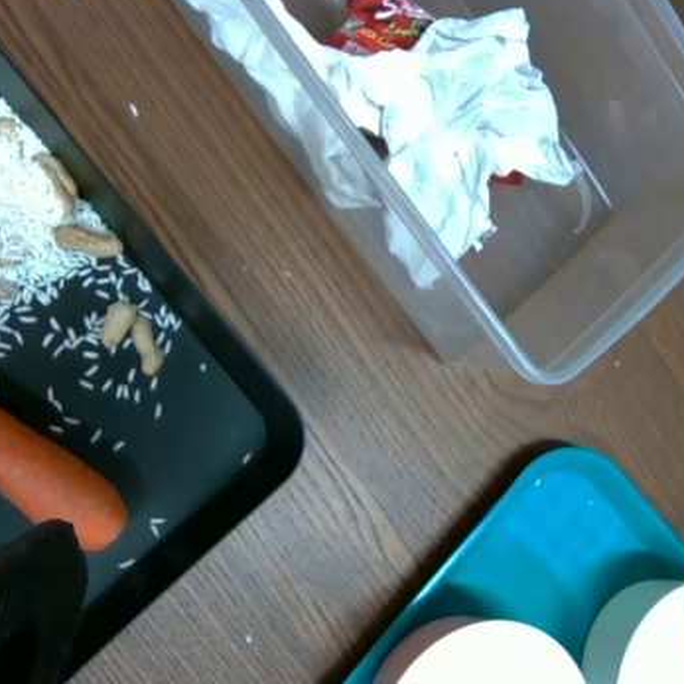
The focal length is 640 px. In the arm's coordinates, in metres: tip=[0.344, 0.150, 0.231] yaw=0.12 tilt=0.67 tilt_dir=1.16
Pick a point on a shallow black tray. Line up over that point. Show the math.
Shallow black tray: pixel (221, 466)
Spot straight below the gripper: (207, 449)
Error right in the picture ≈ 0.008 m
Error up in the picture ≈ -0.008 m
Picture right, in the arm's axes = (cos(yaw), sin(yaw)) = (cos(0.12), sin(0.12)) = (0.993, 0.120)
Picture up, in the arm's axes = (-sin(yaw), cos(yaw)) = (-0.120, 0.993)
Move = error right × picture right + error up × picture up = 0.008 × (0.993, 0.120) + (-0.008) × (-0.120, 0.993) = (0.009, -0.007) m
Target = tip + move = (0.344, 0.150) + (0.009, -0.007) = (0.353, 0.143) m
Length of the move = √(0.009² + (-0.007)²) = 0.011 m
Lined up to begin with (within 0.02 m)? 0.011 < 0.02, so yes
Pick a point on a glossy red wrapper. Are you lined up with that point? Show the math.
Glossy red wrapper: pixel (389, 4)
Spot straight below the gripper: (207, 449)
Error right in the picture ≈ 0.074 m
Error up in the picture ≈ 0.223 m
Picture right, in the arm's axes = (cos(yaw), sin(yaw)) = (cos(0.12), sin(0.12)) = (0.993, 0.120)
Picture up, in the arm's axes = (-sin(yaw), cos(yaw)) = (-0.120, 0.993)
Move = error right × picture right + error up × picture up = 0.074 × (0.993, 0.120) + 0.223 × (-0.120, 0.993) = (0.047, 0.230) m
Target = tip + move = (0.344, 0.150) + (0.047, 0.230) = (0.391, 0.380) m
Length of the move = √(0.047² + 0.230²) = 0.235 m
Lined up (within 0.02 m)? 0.235 ≥ 0.02, so no
